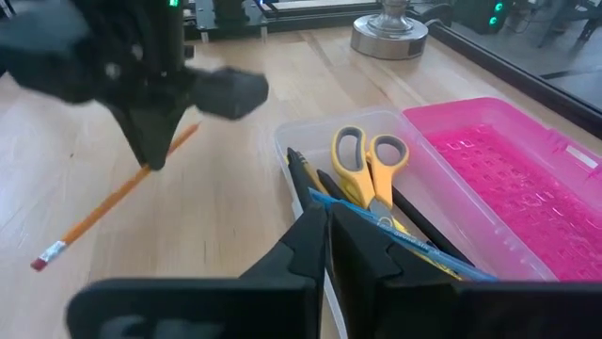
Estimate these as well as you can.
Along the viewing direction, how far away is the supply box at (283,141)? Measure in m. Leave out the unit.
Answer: 0.303
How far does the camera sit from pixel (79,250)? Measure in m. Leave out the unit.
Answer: 0.234
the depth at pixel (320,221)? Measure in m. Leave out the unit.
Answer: 0.088
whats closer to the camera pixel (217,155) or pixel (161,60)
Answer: pixel (161,60)
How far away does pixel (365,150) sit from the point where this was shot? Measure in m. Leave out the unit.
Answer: 0.299
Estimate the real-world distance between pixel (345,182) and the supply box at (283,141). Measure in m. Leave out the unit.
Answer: 0.076
